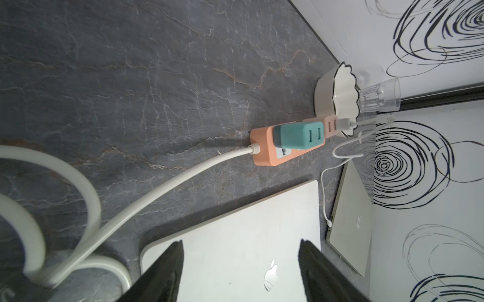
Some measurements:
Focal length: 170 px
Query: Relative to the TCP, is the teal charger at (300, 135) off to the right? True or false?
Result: True
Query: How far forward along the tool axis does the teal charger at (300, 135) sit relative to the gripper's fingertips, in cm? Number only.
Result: 10.9
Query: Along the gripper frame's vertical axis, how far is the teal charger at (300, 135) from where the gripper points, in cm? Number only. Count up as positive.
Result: 2.1
